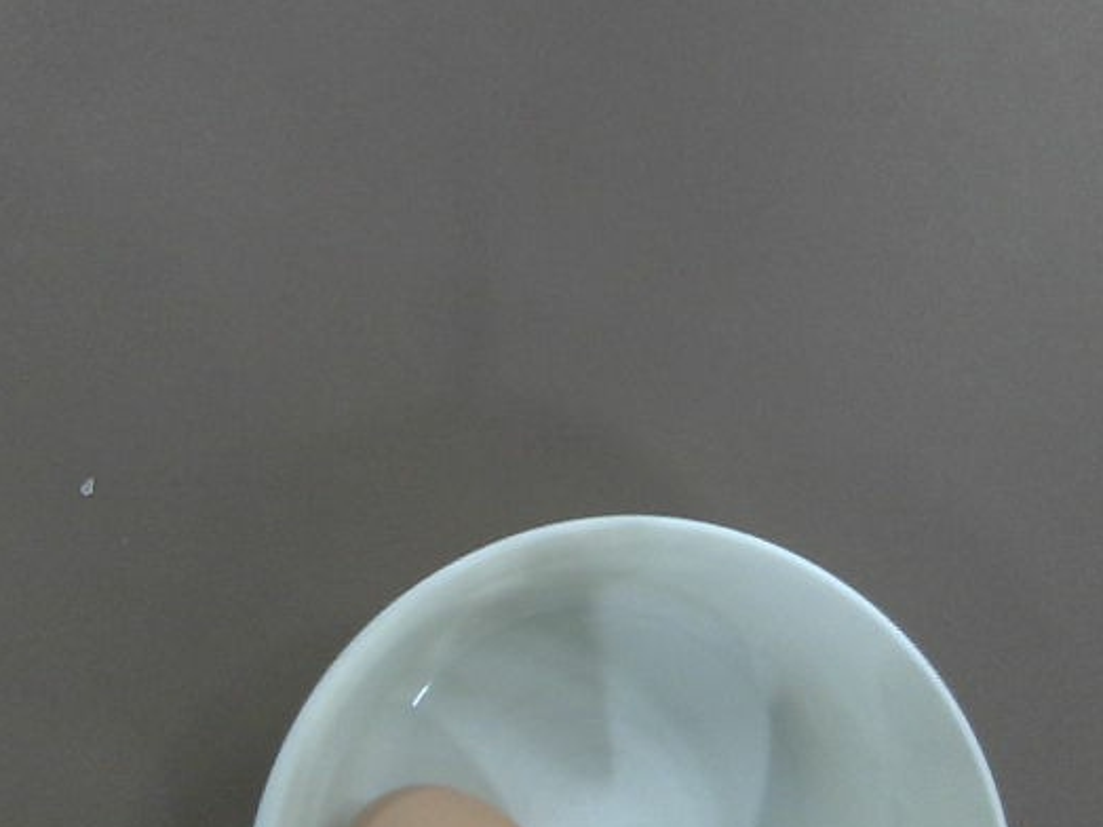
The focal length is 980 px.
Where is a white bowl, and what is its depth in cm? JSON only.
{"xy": [701, 720], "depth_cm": 19.7}
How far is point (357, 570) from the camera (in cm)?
19.8
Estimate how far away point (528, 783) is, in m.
0.193
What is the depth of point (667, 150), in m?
0.217
